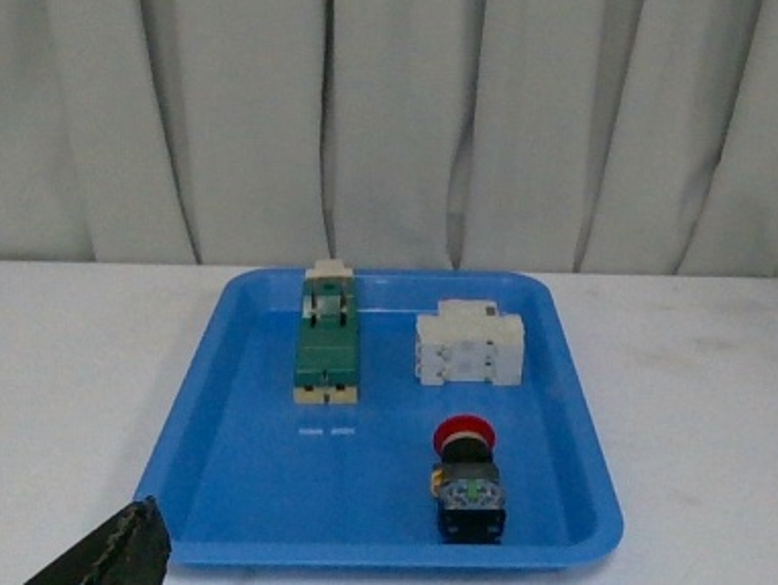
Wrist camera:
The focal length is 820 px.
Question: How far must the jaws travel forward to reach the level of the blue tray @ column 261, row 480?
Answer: 12.2 in

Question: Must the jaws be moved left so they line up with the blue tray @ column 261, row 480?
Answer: yes

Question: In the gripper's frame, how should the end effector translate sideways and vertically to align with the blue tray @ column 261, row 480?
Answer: left by 3.9 in; down by 10.0 in

